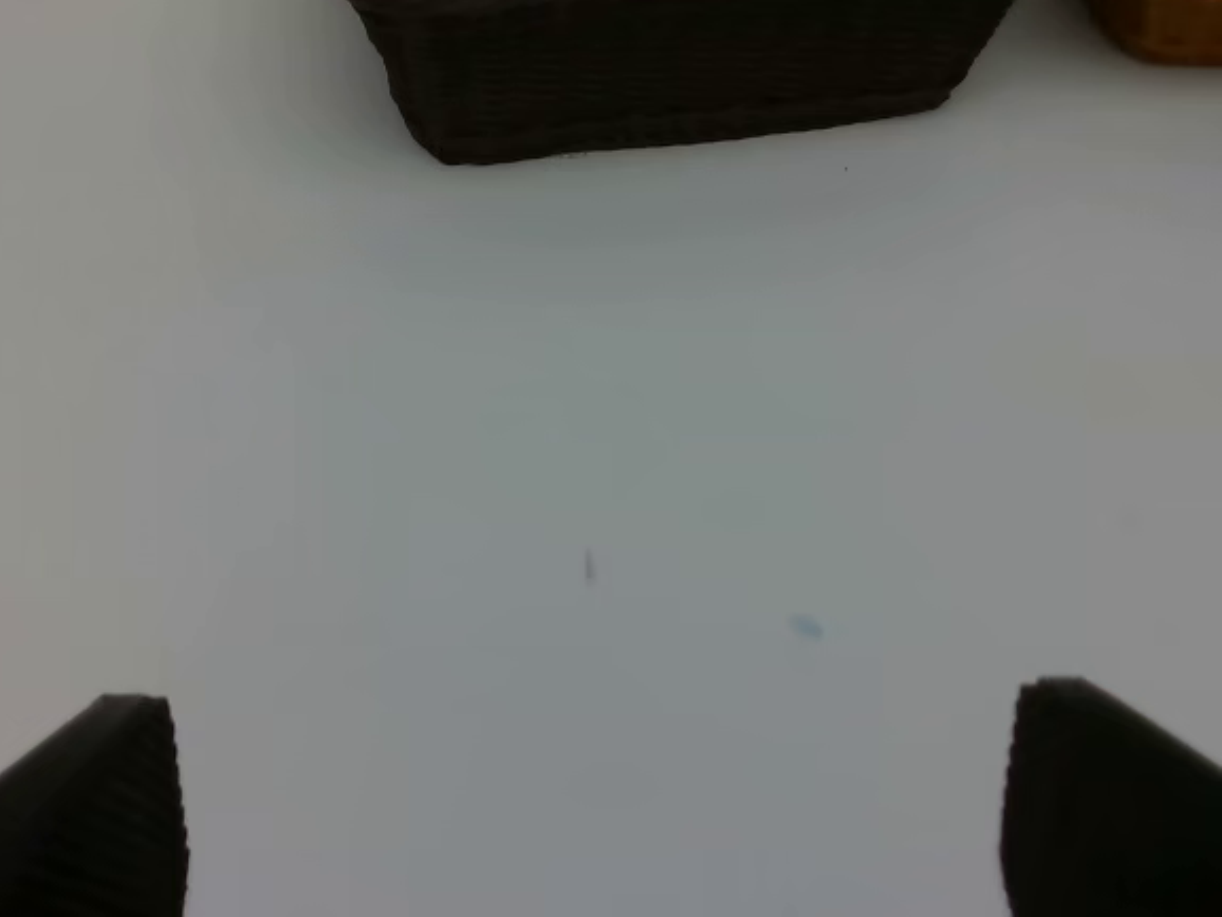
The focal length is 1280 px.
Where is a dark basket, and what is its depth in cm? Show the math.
Location: (748, 39)
Edges: (367, 31), (992, 31)
Span in the image = 992 - 367 = 625 px
Physical span ≈ 24.5 cm
Distance = focal length × physical span / span in the image = 1280 × 24.5 / 625 = 50.2 cm
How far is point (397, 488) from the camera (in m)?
0.44
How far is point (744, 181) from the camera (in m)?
0.53
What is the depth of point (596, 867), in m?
0.36
